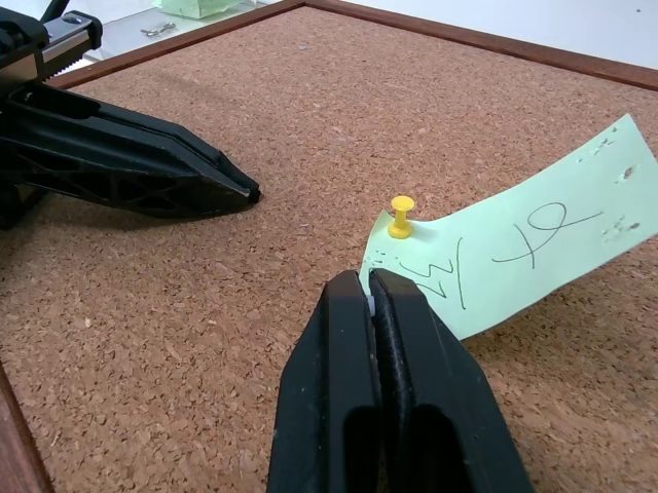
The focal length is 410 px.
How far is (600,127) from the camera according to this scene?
16.1cm

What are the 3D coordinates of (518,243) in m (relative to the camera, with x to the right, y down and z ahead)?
(0.049, -0.001, 0.100)

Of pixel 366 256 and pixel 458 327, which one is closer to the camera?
pixel 458 327

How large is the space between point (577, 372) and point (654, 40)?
267mm

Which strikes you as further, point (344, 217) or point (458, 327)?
point (344, 217)

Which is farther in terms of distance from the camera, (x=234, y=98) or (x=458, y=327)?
(x=234, y=98)

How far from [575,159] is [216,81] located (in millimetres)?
181

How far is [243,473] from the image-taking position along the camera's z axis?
81 mm

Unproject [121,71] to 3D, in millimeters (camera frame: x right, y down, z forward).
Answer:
(-118, -104, 237)

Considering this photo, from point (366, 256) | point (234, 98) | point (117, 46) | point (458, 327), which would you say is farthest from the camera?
point (117, 46)

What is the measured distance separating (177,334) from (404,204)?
72 millimetres

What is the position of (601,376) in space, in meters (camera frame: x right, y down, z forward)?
(0.063, 0.029, 0.090)

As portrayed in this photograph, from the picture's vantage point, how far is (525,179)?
14.2cm

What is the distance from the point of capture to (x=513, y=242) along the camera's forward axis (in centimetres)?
10.2

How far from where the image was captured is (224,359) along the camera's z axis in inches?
3.93

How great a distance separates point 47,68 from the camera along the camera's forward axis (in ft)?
0.423

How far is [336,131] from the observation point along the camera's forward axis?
0.172 metres

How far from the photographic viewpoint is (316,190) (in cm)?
14.5

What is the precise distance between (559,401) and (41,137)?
0.152 m

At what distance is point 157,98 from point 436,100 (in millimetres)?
140

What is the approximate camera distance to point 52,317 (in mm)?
112

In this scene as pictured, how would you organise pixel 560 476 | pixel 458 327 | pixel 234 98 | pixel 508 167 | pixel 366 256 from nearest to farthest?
pixel 560 476 < pixel 458 327 < pixel 366 256 < pixel 508 167 < pixel 234 98
